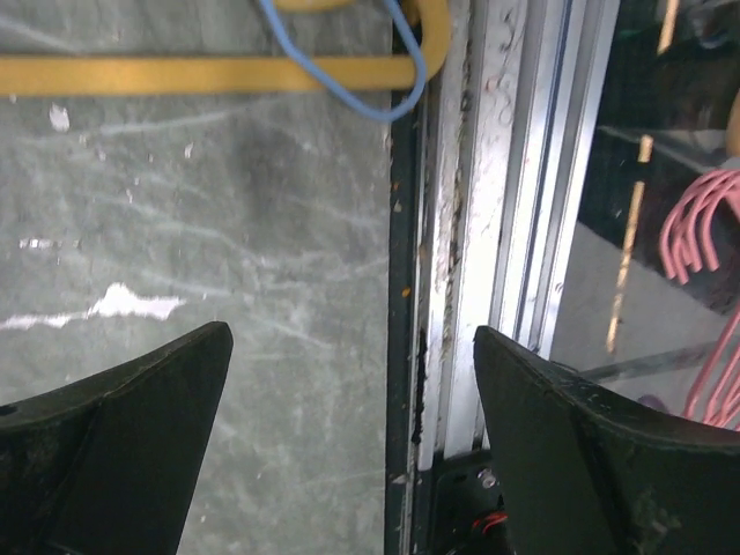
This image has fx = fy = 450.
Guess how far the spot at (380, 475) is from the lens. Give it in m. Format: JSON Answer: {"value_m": 0.305}
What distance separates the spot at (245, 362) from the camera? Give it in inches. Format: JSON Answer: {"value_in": 9.4}
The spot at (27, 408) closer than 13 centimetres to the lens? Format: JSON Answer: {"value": true}
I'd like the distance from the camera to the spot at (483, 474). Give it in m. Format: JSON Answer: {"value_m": 0.314}
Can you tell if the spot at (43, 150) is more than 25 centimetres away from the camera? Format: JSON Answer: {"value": false}
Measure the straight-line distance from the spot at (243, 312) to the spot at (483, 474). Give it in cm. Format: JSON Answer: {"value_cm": 20.5}
